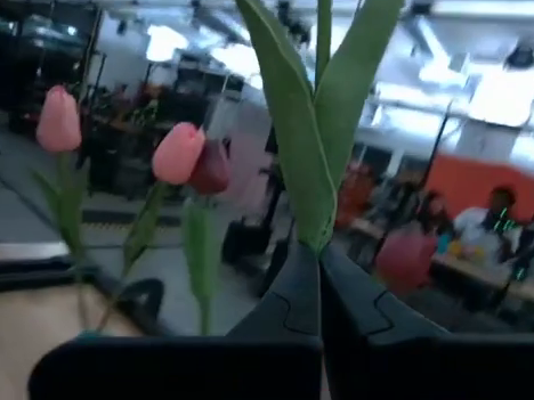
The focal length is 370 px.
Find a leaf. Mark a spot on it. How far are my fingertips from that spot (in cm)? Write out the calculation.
Where the fingertips would meet: at (317, 259), depth ≈ 10.9 cm
Leaf: at (345, 82), depth ≈ 11.6 cm
Forward = object depth - fingertip depth = 11.6 - 10.9 = 0.7 cm
Right of the fingertips ≈ 0.9 cm
Down from the fingertips ≈ -5.4 cm
Straight-line distance = sqrt(forward^2 + right^2 + down^2) = sqrt(0.7^2 + 0.9^2 + (-5.4)^2) = 5.5 cm
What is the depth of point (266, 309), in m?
0.067
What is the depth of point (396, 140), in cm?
417.8
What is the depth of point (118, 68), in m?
4.689
